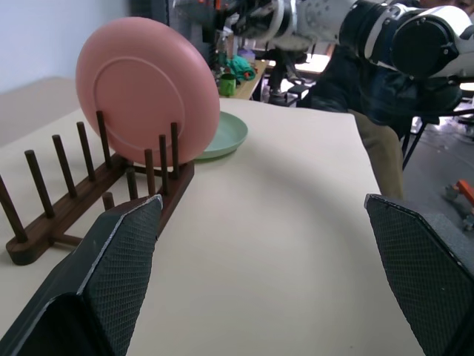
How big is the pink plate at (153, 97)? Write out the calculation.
Physical size ≈ 18.0 cm
Edge pixels: (91, 35), (204, 149)
Apparent size = √((204 - 91)² + (149 - 35)²) = 161 px
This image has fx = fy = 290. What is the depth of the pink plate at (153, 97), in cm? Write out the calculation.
Distance from the camera = focal length × physical size / apparent size = 290 × 18.0 / 161 = 32.4 cm
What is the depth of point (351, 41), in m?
0.348
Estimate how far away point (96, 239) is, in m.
0.068
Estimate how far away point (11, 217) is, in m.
0.263
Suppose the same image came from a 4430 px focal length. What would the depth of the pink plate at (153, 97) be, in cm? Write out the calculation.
Distance from the camera = focal length × physical size / apparent size = 4430 × 18.0 / 161 = 495.3 cm
